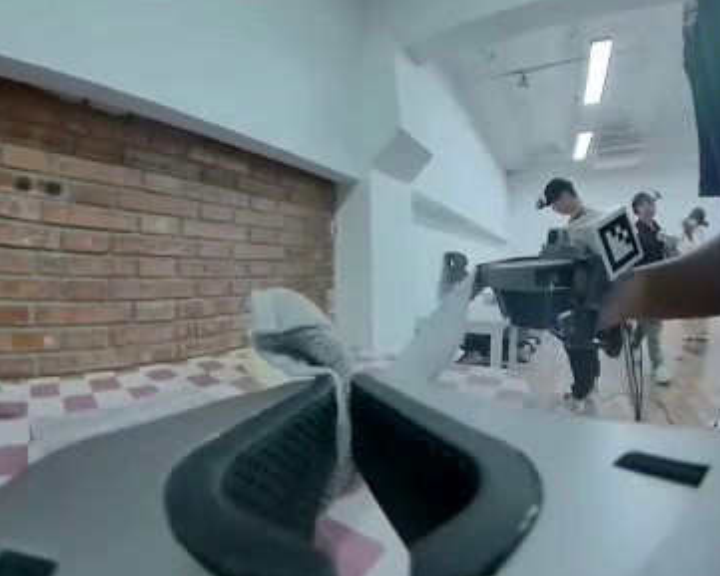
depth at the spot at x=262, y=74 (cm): 78.9
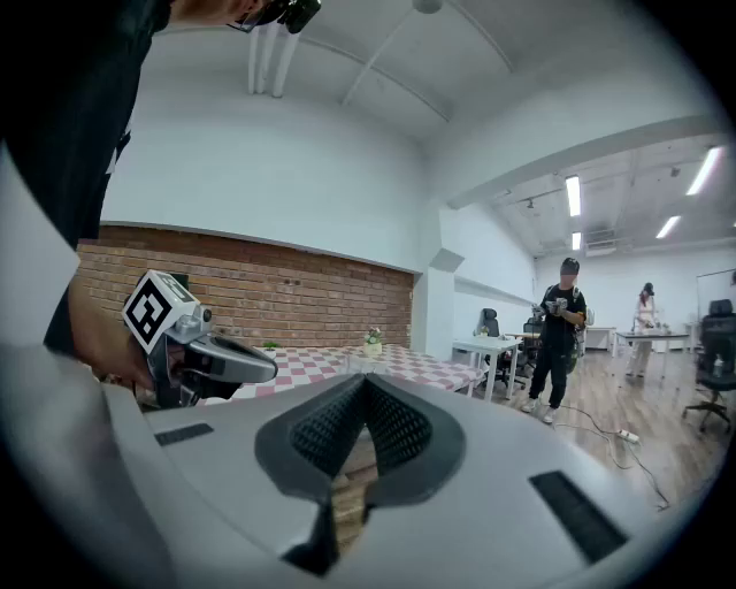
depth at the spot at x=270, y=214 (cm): 96.1
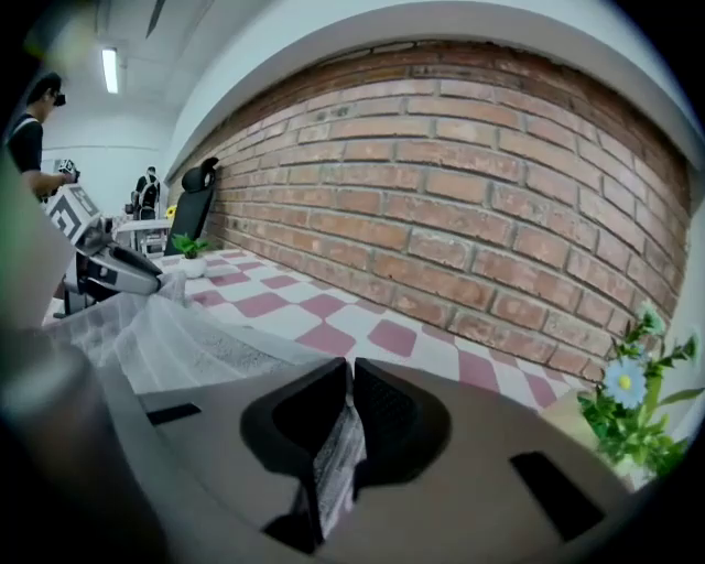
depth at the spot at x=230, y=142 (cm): 58.3
